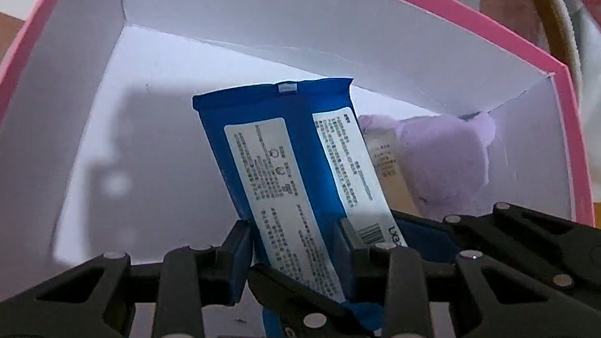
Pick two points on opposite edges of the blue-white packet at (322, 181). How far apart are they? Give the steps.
Physical size ≈ 6.3 cm
Endpoints: (236, 209), (372, 165)
Size in the image = √((372 - 236)² + (209 - 165)²) = 143 px
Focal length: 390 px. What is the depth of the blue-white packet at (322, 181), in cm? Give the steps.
Depth = focal length · physical size / size in the image = 390 · 6.3 / 143 = 17.2 cm
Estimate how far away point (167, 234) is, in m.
0.204
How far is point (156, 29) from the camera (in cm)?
24.3
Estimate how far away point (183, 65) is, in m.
0.242
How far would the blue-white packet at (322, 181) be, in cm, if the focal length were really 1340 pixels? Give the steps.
Depth = focal length · physical size / size in the image = 1340 · 6.3 / 143 = 59.0 cm
